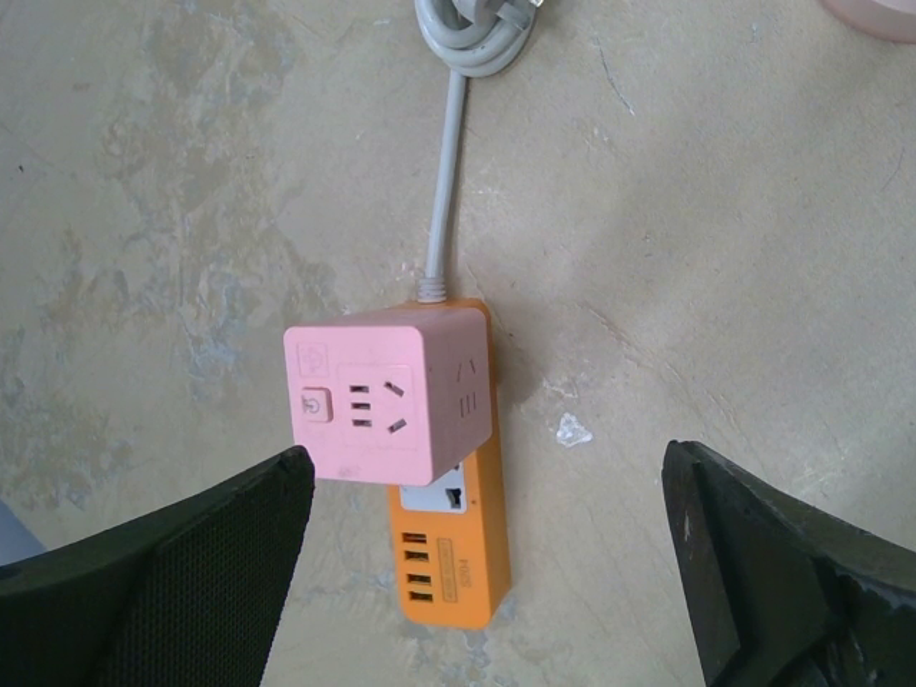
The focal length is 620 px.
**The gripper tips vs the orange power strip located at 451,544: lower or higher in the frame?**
higher

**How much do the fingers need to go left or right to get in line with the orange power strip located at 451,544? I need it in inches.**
left by 1 in

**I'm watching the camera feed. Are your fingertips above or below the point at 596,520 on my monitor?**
above

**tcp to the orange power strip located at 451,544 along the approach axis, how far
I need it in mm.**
about 45 mm

